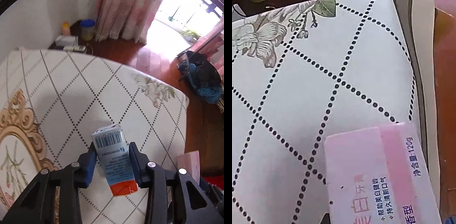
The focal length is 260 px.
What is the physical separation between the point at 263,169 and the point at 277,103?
0.163 ft

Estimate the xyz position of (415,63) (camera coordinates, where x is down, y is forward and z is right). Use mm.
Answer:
(-40, 199, 56)

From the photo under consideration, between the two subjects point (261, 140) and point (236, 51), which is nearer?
point (261, 140)

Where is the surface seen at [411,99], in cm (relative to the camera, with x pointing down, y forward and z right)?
(-1.0, 17.8, 4.7)

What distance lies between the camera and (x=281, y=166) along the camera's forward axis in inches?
6.67

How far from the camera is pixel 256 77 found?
0.209m

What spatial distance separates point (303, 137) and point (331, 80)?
0.147 feet

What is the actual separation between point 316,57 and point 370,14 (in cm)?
5.7

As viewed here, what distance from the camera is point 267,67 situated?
0.210 m

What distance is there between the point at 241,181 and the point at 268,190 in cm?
2.6

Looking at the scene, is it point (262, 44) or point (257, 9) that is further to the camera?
point (257, 9)

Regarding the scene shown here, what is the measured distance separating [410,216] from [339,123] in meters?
0.087

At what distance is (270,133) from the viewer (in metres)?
0.182

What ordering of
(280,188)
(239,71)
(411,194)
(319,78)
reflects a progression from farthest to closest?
(239,71)
(319,78)
(280,188)
(411,194)

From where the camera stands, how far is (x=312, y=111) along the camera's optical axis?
18.0 cm

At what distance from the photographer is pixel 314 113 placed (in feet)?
0.585

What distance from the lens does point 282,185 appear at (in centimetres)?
16.4

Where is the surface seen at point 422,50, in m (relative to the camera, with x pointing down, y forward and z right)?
(-0.056, 0.216, 0.066)

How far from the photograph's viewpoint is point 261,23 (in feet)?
0.776

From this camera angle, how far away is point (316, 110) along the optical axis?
0.179m

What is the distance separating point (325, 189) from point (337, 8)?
0.151 m

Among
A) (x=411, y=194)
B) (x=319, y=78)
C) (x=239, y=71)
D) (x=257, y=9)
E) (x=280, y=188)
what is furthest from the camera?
(x=257, y=9)
